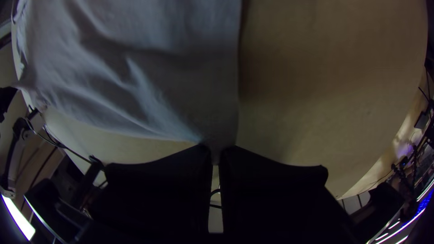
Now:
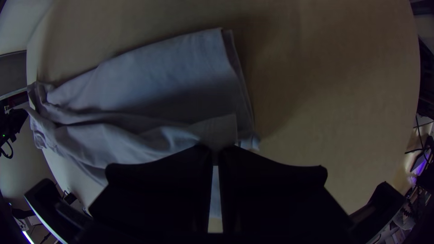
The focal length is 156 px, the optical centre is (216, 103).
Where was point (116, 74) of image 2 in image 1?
out of view
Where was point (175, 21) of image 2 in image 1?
out of view
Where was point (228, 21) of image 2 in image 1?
out of view
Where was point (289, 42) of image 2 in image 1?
out of view
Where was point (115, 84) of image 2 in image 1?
out of view
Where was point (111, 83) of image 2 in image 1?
out of view
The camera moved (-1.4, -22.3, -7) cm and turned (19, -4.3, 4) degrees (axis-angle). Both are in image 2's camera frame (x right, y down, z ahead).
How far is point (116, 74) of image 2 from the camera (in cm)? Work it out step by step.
Match in image 1: out of view, so can't triangulate
Depth: about 12.0 cm
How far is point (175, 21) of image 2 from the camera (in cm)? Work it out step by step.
Match in image 1: out of view, so can't triangulate
Depth: about 12.4 cm
